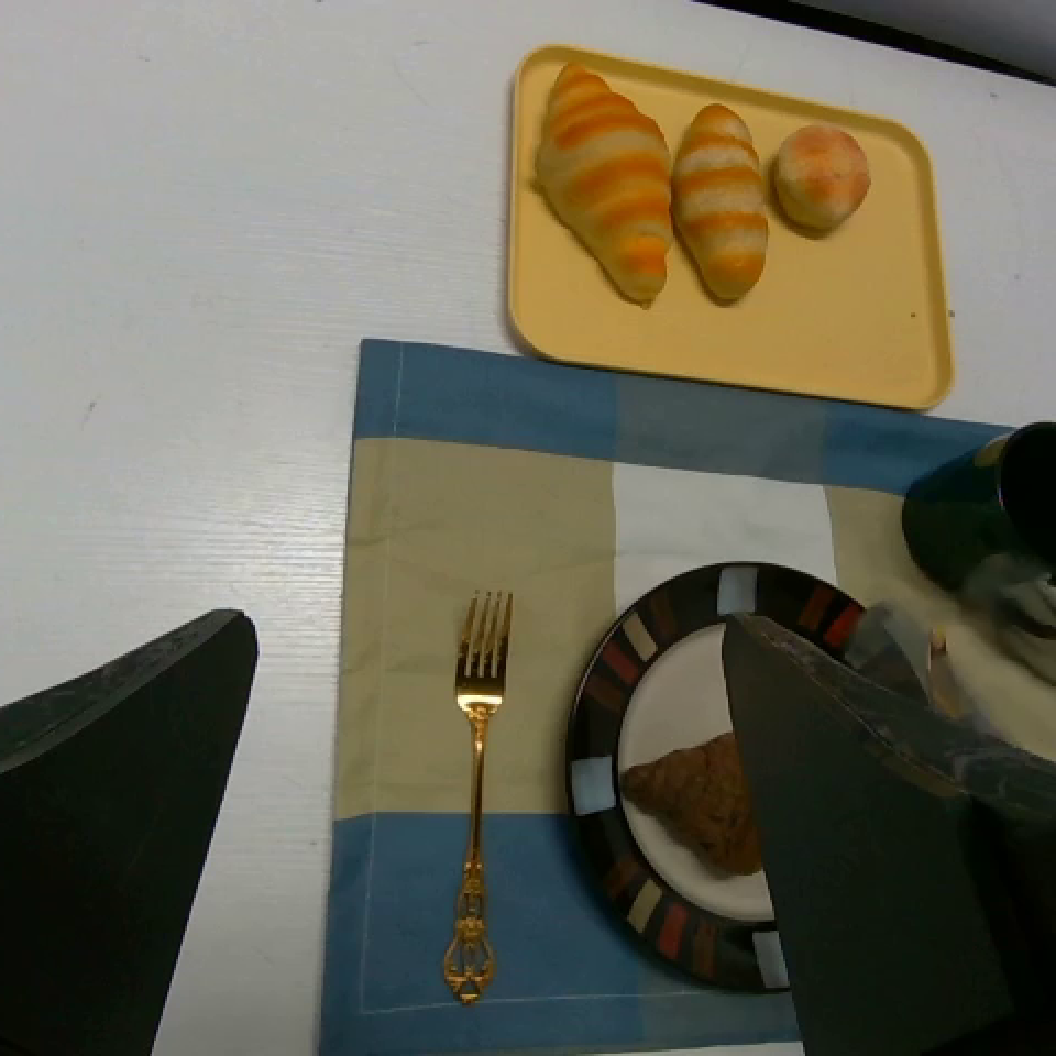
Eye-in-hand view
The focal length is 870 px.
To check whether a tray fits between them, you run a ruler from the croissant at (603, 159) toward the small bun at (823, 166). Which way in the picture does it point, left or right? right
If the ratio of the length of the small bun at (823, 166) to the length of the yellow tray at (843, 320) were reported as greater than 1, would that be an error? yes
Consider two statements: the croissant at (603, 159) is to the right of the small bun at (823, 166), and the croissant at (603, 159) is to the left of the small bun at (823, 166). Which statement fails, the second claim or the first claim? the first claim
